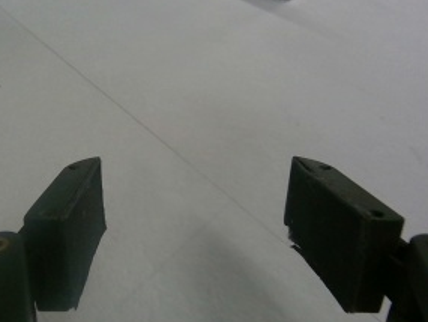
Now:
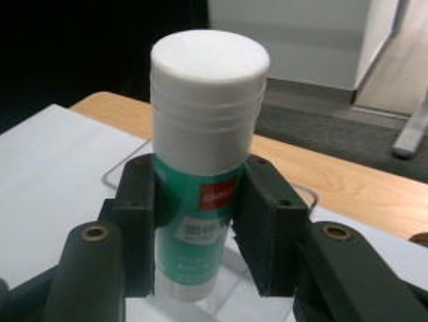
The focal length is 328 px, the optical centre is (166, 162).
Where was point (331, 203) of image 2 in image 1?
out of view
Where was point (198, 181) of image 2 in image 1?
moved
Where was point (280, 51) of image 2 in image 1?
out of view
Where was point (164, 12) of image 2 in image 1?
out of view
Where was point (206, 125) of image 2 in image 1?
moved
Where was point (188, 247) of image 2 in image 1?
moved
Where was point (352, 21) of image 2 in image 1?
out of view
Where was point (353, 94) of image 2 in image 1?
out of view
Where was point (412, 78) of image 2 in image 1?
out of view
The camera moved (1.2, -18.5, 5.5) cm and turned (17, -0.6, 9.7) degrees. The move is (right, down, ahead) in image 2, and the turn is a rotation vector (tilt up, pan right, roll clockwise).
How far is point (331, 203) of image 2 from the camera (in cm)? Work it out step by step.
In image 1: out of view, so can't triangulate
Estimated depth: about 32.8 cm
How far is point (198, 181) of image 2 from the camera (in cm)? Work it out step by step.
In image 1: it moved, so can't triangulate
Estimated depth: about 8.2 cm
